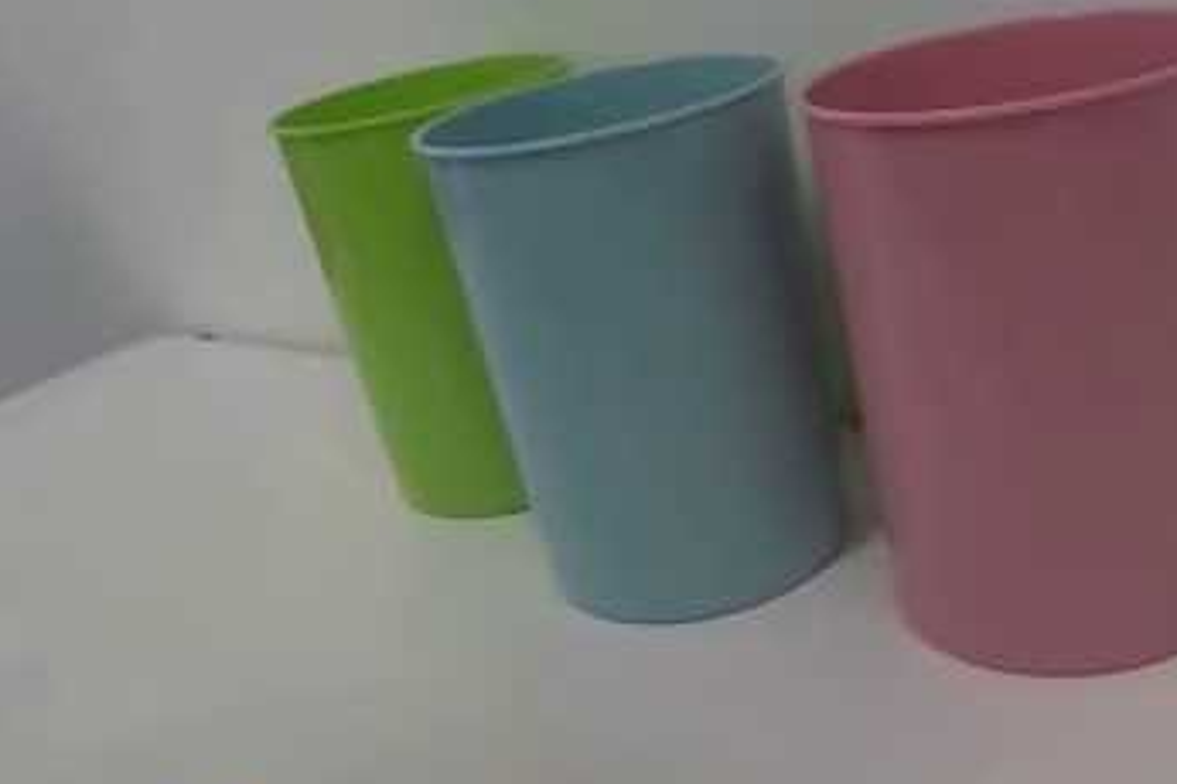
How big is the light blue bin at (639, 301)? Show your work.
True size ≈ 26.6 cm
Opposite edges: (589, 77), (723, 613)
Size in pixels = √((723 − 589)² + (613 − 77)²) = 552 px
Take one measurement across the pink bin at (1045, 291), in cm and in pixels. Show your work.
True size ≈ 26.0 cm
Opposite edges: (1024, 22), (1030, 670)
Size in pixels = √((1030 − 1024)² + (670 − 22)²) = 648 px
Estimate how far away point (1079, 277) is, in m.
0.439
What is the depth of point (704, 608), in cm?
60.0
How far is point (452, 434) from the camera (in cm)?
71.4
